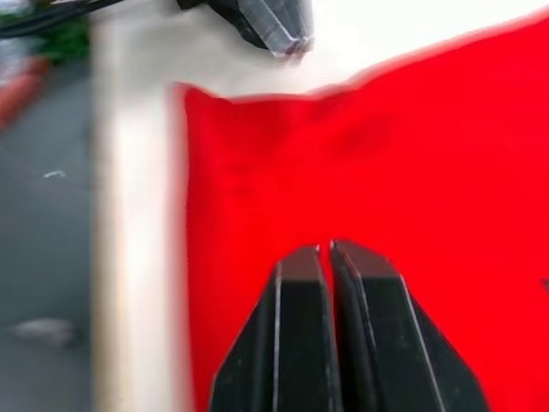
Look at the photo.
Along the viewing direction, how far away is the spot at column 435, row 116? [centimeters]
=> 20.9 cm
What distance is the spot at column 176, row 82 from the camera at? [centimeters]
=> 23.3 cm
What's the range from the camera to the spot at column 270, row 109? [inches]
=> 8.2 in
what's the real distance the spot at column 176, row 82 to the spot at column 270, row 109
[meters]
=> 0.053 m
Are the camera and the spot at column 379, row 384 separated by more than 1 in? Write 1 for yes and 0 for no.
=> 1
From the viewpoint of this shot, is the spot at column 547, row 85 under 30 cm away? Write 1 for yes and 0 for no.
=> 1
